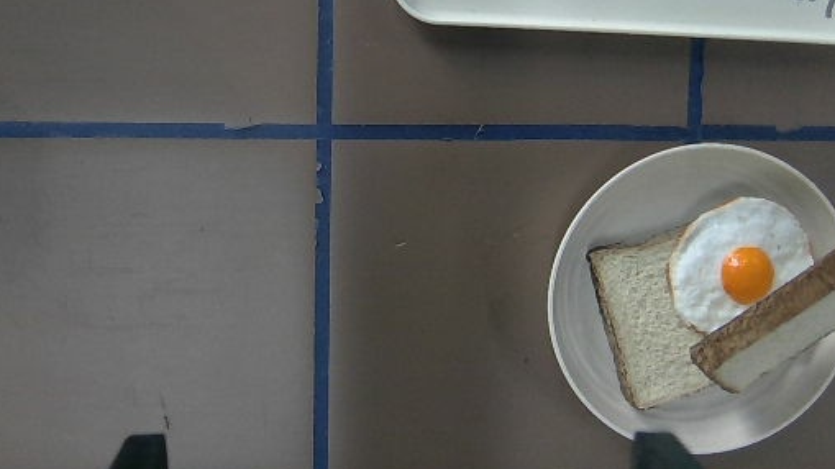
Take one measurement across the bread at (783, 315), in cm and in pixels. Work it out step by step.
True span ≈ 3.9 cm
Endpoints: (770, 295), (805, 348)
Span in the image = √((805 - 770)² + (348 - 295)²) = 64 px
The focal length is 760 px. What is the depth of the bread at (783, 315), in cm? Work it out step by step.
Distance = focal length × true span / span in the image = 760 × 3.9 / 64 = 46.3 cm
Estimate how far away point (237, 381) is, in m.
0.504
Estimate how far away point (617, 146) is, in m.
0.495
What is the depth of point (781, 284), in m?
0.479
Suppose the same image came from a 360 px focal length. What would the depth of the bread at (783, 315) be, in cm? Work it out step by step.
Distance = focal length × true span / span in the image = 360 × 3.9 / 64 = 21.9 cm
